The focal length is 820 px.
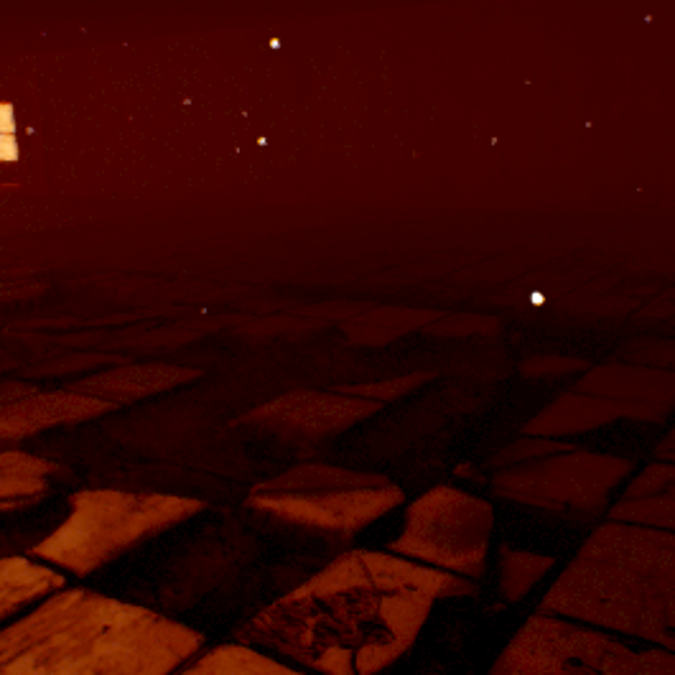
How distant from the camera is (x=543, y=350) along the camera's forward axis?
4.75 meters

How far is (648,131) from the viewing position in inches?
348

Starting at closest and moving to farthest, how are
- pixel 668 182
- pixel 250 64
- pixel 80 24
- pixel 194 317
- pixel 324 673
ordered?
pixel 324 673 → pixel 194 317 → pixel 668 182 → pixel 80 24 → pixel 250 64

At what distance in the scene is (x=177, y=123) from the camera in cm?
1334

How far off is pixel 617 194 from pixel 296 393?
662 centimetres

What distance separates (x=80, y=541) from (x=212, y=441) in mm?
967

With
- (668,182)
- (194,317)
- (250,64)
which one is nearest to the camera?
(194,317)

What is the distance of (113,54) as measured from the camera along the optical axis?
13855mm

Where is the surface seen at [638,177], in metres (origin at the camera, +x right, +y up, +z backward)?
(3.51, 1.89, -9.06)

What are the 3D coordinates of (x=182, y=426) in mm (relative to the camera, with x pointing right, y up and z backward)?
(-683, -371, -3841)

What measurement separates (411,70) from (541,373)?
734 cm

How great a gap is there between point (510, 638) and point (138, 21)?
10475 mm

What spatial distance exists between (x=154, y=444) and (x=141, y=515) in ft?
2.68

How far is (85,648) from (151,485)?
109cm

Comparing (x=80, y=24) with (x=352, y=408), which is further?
(x=80, y=24)

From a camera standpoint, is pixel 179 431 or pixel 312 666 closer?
pixel 312 666

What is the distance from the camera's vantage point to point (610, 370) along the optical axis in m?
4.15

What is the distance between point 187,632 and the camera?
87.3 inches

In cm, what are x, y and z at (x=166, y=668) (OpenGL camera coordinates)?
(-39, -77, -210)

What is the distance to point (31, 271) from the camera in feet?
26.0

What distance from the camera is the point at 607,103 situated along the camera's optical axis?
29.6ft

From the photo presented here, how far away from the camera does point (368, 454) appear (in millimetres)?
3391

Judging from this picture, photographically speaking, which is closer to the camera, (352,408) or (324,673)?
(324,673)
